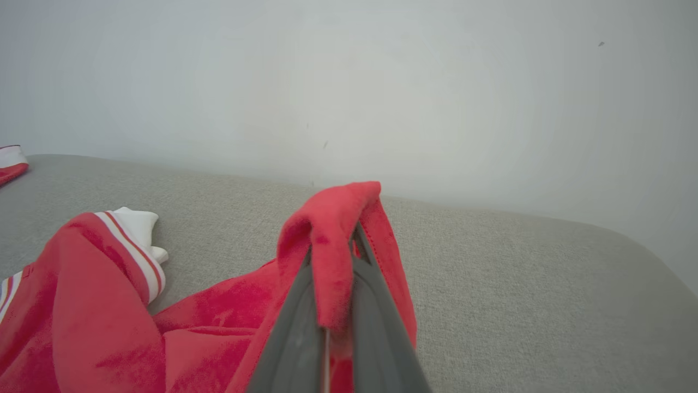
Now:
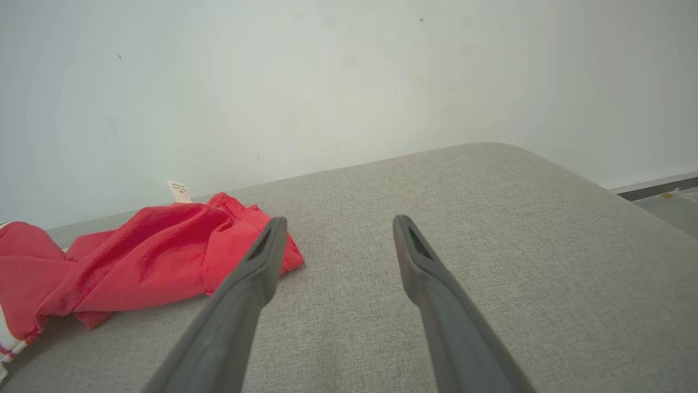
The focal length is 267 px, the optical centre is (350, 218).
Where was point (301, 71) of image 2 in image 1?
[413, 63]
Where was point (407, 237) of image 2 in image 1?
moved
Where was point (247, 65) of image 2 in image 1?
[349, 36]
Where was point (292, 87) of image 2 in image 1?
[394, 79]
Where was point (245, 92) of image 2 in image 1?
[336, 69]
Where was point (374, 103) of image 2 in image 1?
[489, 128]
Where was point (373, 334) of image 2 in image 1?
out of view
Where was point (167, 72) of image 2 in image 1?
[252, 20]
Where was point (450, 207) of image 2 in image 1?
[583, 373]
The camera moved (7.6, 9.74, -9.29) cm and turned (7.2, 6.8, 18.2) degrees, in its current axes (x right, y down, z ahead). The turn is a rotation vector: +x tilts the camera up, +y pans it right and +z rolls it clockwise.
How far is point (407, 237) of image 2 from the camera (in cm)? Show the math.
In image 1: it moved, so can't triangulate
Depth ≈ 9.7 cm
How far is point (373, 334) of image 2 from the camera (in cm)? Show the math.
In image 1: out of view, so can't triangulate
Depth ≈ 19.0 cm
